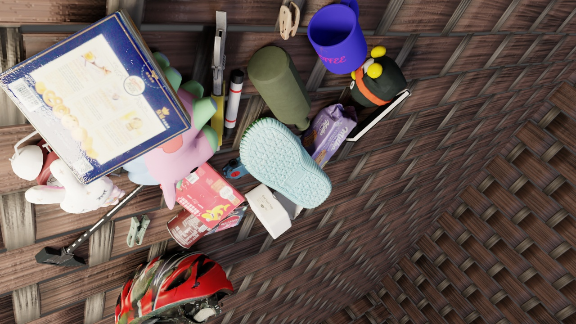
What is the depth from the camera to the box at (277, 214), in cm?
96.5
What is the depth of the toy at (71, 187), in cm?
54.4
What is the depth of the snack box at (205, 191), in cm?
75.6
